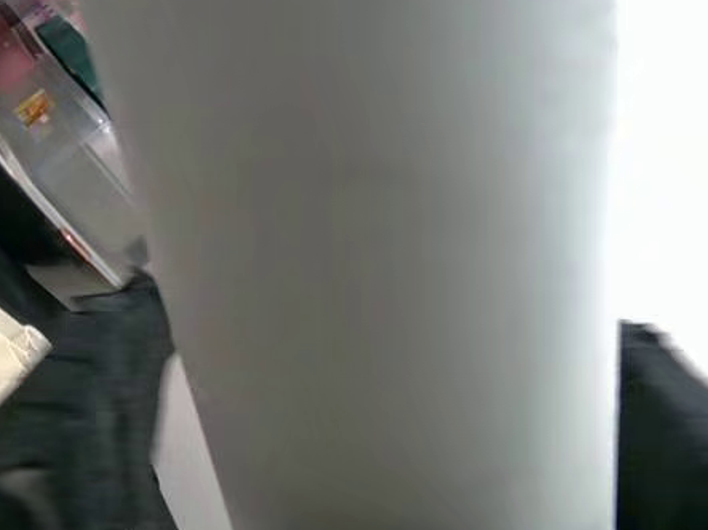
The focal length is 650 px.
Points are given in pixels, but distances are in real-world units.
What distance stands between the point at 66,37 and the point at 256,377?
3.161ft

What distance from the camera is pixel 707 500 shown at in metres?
0.07

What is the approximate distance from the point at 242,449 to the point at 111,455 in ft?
0.05

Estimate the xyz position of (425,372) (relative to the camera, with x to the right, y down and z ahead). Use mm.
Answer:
(6, 9, 59)

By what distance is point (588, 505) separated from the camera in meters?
0.07

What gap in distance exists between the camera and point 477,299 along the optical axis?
5.8 cm

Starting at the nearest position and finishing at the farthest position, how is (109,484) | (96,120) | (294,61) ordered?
(294,61) → (109,484) → (96,120)

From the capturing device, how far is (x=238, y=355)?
0.205ft

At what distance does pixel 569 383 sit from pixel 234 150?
0.122 feet

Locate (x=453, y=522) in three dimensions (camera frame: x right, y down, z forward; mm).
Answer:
(9, 24, 64)

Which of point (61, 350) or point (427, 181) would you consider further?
point (61, 350)

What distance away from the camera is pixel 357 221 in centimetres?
5.4

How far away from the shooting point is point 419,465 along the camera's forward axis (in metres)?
0.06

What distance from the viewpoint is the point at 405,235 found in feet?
0.18

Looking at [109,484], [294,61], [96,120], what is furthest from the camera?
[96,120]

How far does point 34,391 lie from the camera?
68mm

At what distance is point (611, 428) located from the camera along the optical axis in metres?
0.07

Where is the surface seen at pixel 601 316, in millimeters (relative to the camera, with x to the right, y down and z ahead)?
(23, 5, 63)

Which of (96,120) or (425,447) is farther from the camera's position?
(96,120)

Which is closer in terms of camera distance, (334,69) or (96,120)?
(334,69)

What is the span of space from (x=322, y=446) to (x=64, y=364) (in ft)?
0.10
